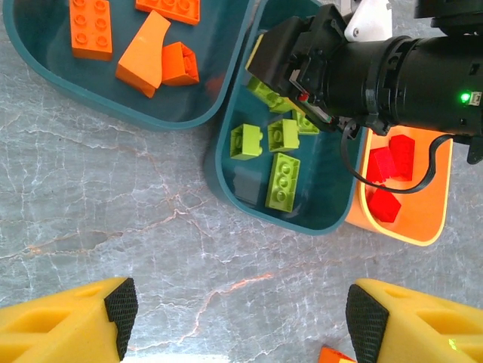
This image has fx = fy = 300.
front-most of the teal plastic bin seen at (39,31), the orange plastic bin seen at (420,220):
teal plastic bin
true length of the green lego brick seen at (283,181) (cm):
6
